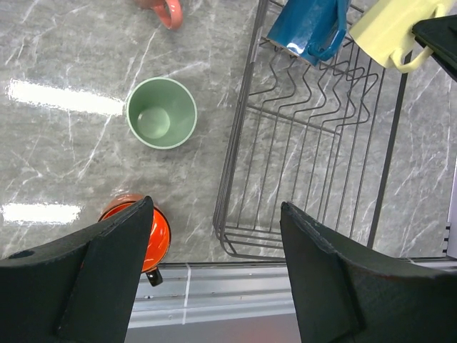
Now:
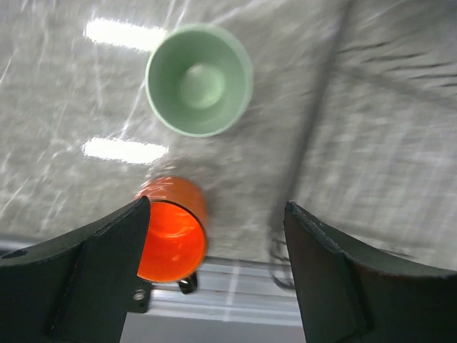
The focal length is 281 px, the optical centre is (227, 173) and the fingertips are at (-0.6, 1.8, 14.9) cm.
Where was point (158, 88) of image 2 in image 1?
[132, 118]
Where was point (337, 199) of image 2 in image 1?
[260, 202]
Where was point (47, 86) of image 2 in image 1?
[22, 123]
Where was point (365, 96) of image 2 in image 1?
[268, 128]
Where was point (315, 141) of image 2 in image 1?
[240, 160]
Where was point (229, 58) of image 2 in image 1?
[181, 99]
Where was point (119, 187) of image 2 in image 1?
[85, 207]
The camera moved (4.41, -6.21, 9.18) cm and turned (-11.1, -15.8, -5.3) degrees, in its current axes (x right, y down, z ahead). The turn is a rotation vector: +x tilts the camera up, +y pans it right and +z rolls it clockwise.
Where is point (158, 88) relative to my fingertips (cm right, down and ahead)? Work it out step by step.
Match in image 1: (132, 118)
Lens distortion: small
Corrected for the turn = (132, 118) rotated by (11.1, 15.8, 5.3) degrees = (218, 57)
Disparity in x = 218 - 158 = 60 px
Pixels from centre = 218 - 227 = -9 px
Depth = (focal length * move right - pixels from centre * move ahead) / disparity = (281 * 4.41 - (-9) * 9.18) / 60 = (1239.21 - (-82.62)) / 60 = 1321.83 / 60 = 22.0 cm
Right of the camera = (x - centre x) * depth / focal length = (158 - 227) * 22.0 / 281 = -5.4 cm
Down from the camera = (y - centre y) * depth / focal length = (88 - 173) * 22.0 / 281 = -6.7 cm
Offset = (right, down, depth) - fingertips = (-5.4, -6.7, 22.0) - (-0.6, 1.8, 14.9) = (-4.8, -8.5, 7.1) cm
Would the fingertips close on that exact spot? no
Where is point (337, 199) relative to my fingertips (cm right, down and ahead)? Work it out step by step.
Match in image 1: (260, 202)
Lens distortion: small
Corrected for the turn = (260, 202) rotated by (11.1, 15.8, 5.3) degrees = (343, 154)
Disparity in y = 154 - 199 = -45 px
Pixels from centre = 154 - 173 = -19 px
Depth = (focal length * move down - pixels from centre * move ahead) / disparity = (281 * (-6.21) - (-19) * 9.18) / (-45) = (-1745.01 - (-174.42)) / (-45) = -1570.59 / (-45) = 34.9 cm
Right of the camera = (x - centre x) * depth / focal length = (337 - 227) * 34.9 / 281 = 13.7 cm
Down from the camera = (y - centre y) * depth / focal length = (199 - 173) * 34.9 / 281 = 3.2 cm
Offset = (right, down, depth) - fingertips = (13.7, 3.2, 34.9) - (-0.6, 1.8, 14.9) = (14.3, 1.4, 20.0) cm
Would the fingertips close on that exact spot? no
